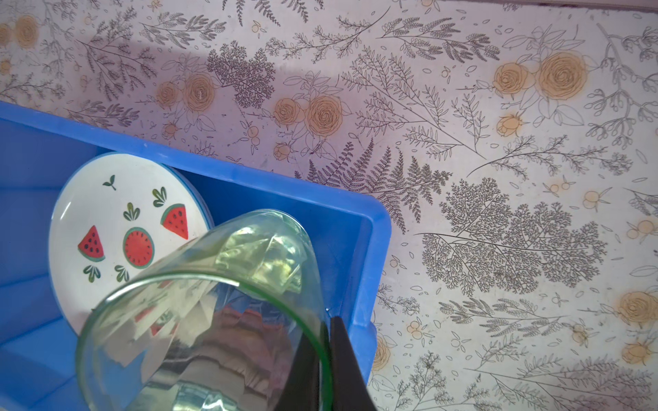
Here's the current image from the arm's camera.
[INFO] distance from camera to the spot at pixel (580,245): 8in
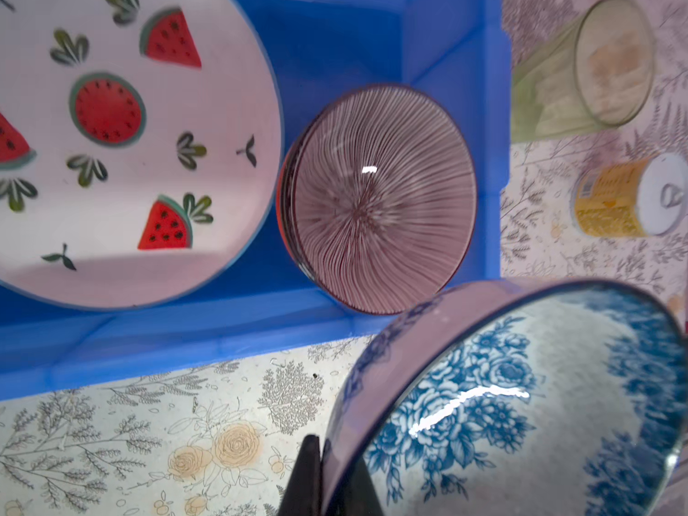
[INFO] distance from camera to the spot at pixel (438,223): 8in
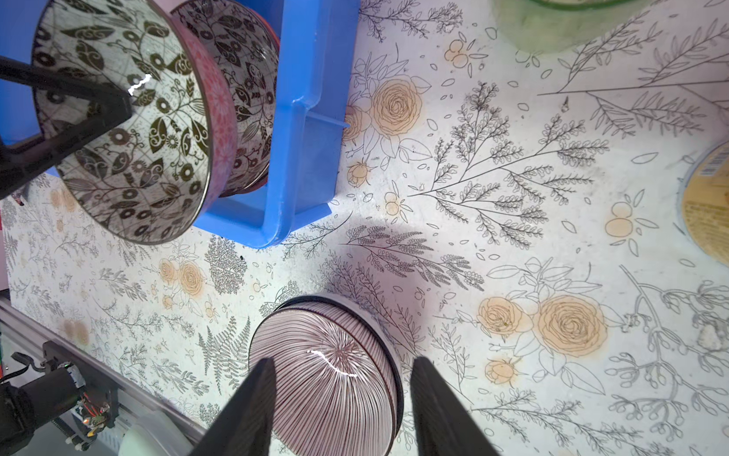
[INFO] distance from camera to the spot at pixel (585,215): 8in
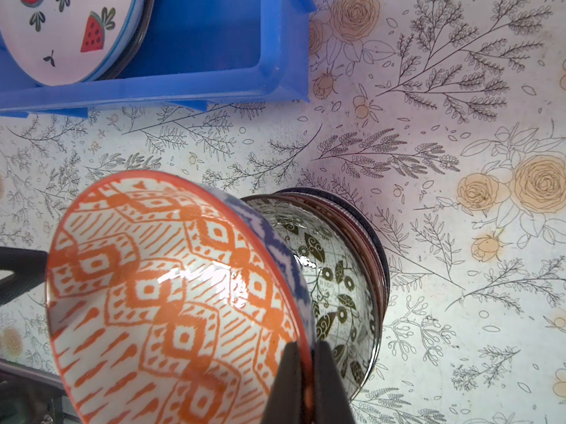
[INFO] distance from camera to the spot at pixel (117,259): 6in
